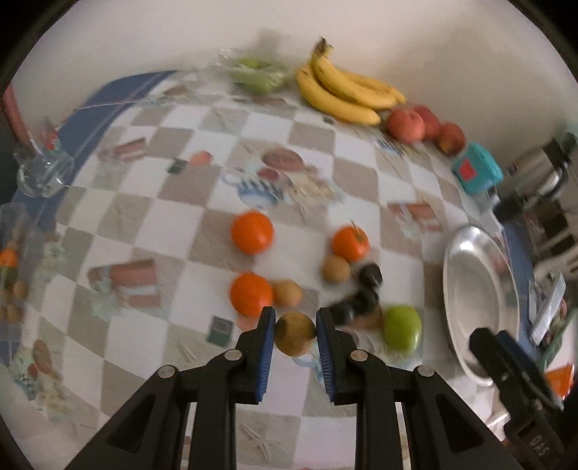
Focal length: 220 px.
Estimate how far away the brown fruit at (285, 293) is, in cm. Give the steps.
Real size ≈ 2.4 cm
Edge pixels: (273, 295), (302, 292)
Size in pixels = √((302 − 273)² + (295 − 292)²) = 29 px
Distance = focal length × real size ÷ size in pixels = 220 × 2.4 ÷ 29 = 18.2 cm
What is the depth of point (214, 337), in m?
0.17
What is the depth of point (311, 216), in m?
0.24
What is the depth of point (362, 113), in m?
0.30
